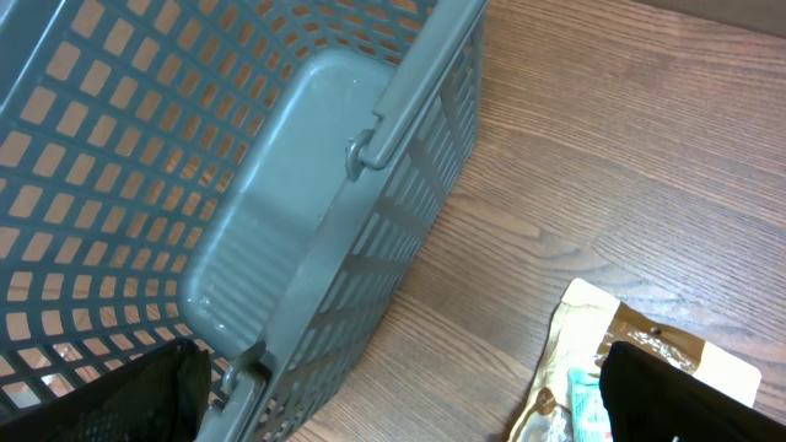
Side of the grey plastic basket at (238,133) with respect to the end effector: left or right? Left
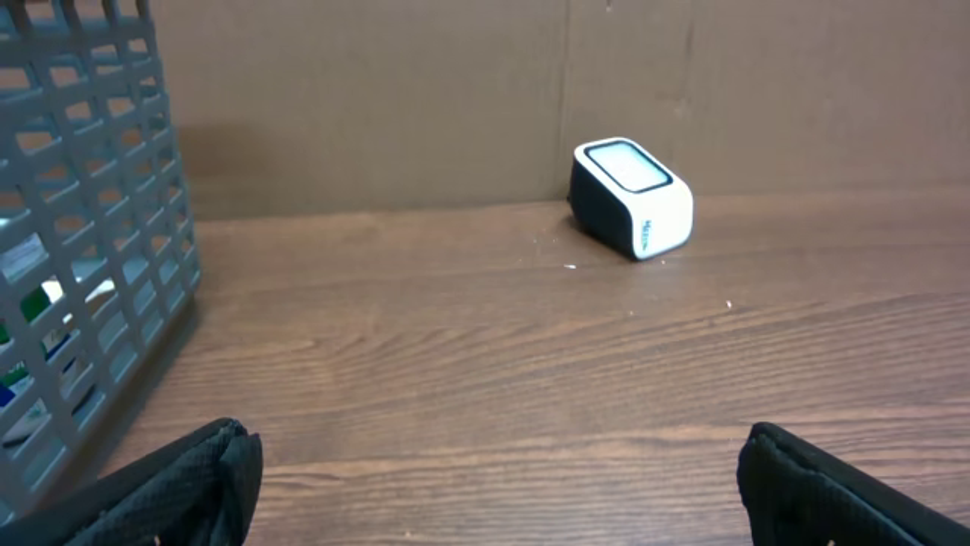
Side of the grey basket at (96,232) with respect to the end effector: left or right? Left
